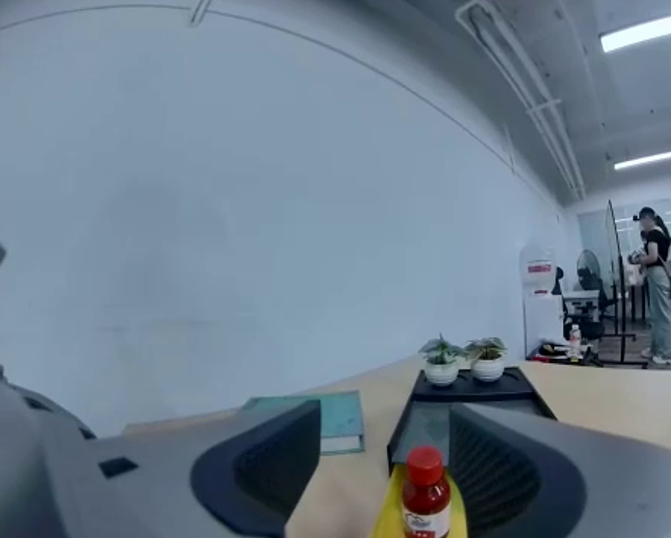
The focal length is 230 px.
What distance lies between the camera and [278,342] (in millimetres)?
639

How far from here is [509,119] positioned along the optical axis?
2.324 m

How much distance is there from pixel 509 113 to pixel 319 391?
404.1cm

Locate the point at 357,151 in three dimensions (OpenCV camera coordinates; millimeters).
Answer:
(77, -486, 896)

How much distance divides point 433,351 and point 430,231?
0.804m

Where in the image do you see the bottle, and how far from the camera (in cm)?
(422,497), 12.6 cm

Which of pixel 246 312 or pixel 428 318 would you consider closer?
pixel 246 312

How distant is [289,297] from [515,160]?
9.603 ft

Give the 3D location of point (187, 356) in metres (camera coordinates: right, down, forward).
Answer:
(-0.385, 0.211, 0.526)

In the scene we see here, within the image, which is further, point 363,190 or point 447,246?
point 447,246

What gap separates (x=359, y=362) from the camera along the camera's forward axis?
74.3 centimetres

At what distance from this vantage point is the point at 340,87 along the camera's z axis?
3.003ft

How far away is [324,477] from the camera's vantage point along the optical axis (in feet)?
0.827

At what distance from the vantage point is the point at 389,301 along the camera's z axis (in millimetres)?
849

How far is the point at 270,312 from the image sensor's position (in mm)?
646

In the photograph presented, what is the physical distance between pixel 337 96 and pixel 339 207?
54.4 cm

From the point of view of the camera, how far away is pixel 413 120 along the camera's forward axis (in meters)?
1.135
